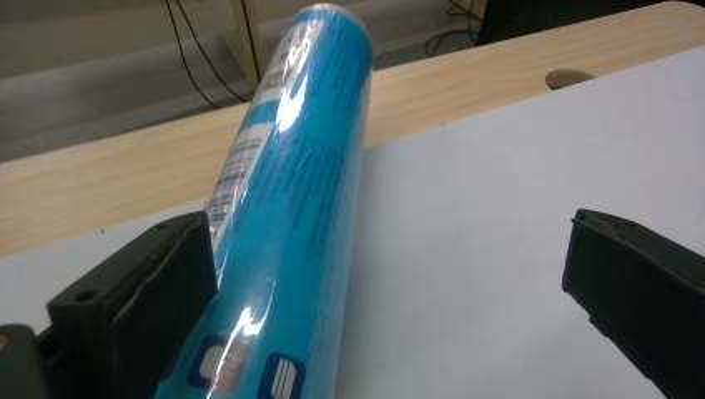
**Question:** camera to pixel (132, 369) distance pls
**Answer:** About 2.4 inches.

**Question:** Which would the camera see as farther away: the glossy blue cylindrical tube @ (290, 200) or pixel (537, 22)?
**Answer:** Pixel (537, 22).

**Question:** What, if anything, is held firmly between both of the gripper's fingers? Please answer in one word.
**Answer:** Nothing

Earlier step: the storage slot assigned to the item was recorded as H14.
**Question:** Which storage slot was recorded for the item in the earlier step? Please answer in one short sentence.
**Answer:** The recorded storage slot was H14.

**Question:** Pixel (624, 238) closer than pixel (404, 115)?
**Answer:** Yes.

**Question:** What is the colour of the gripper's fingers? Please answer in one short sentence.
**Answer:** The gripper's fingers are black.

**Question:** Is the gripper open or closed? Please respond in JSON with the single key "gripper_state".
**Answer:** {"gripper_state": "open"}

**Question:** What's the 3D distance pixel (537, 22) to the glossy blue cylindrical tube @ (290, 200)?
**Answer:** About 52.5 inches.

